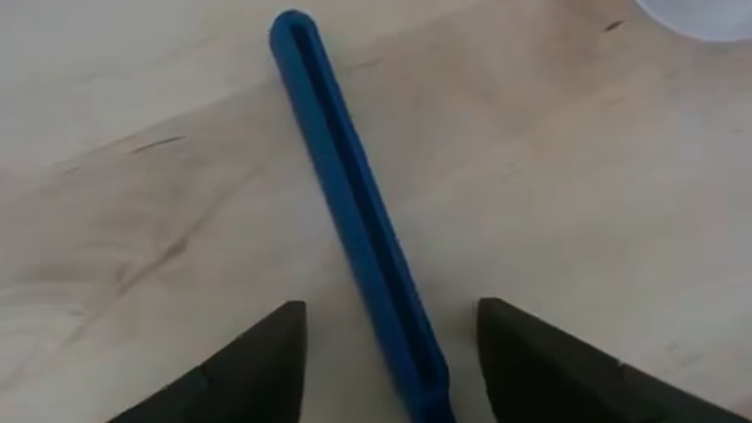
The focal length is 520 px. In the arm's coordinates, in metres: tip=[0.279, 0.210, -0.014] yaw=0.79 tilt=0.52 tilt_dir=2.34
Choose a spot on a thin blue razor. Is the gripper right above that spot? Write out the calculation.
Thin blue razor: at (345, 192)
Where the gripper would land: (397, 312)
Offset right in the picture ≈ -0.010 m
Offset up in the picture ≈ 0.025 m
Picture right, in the arm's axes = (cos(yaw), sin(yaw)) = (cos(0.79), sin(0.79)) = (0.704, 0.710)
Picture up, in the arm's axes = (-sin(yaw), cos(yaw)) = (-0.710, 0.704)
Move = offset right × picture right + offset up × picture up = -0.010 × (0.704, 0.710) + 0.025 × (-0.710, 0.704) = (-0.025, 0.011) m
Goal = tip + move = (0.279, 0.210) + (-0.025, 0.011) = (0.254, 0.221) m
Distance to move = √((-0.025)² + 0.011²) = 0.027 m
Lined up (within 0.02 m)? 0.027 ≥ 0.02, so no
